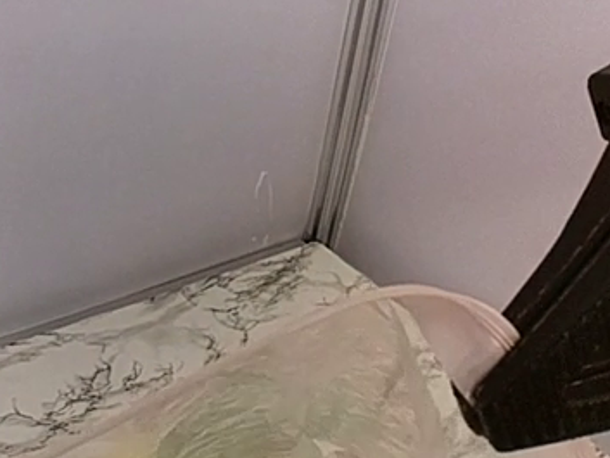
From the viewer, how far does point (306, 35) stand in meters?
0.594

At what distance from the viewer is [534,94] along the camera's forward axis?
1.706 feet

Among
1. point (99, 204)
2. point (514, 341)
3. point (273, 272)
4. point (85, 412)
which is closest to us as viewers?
point (514, 341)

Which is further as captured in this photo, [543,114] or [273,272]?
[273,272]

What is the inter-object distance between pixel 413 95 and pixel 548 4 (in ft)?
0.608

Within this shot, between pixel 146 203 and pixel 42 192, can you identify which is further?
pixel 146 203

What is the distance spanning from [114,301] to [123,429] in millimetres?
165

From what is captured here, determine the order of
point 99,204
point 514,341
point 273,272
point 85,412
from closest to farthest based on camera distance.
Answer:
point 514,341 < point 85,412 < point 99,204 < point 273,272

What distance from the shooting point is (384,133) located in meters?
0.662

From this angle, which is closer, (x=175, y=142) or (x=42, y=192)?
(x=42, y=192)

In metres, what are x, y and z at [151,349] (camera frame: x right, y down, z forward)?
(-0.140, 0.111, 0.515)

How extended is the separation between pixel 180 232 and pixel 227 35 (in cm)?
20.9

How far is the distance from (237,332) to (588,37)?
43.1 centimetres

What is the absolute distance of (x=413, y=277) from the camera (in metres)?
0.679

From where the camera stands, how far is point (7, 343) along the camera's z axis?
47.9 centimetres

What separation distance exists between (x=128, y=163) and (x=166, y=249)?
119mm

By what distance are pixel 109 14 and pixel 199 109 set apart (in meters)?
0.139

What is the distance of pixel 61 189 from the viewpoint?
0.481 meters

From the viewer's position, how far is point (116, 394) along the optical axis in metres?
0.460

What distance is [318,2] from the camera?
0.581 metres

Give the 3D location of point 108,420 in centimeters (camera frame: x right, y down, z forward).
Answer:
(-15.7, 15.6, 43.5)

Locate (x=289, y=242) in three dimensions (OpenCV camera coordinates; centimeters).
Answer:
(-2.0, 1.7, 73.1)

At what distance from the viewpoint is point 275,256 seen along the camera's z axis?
0.681m
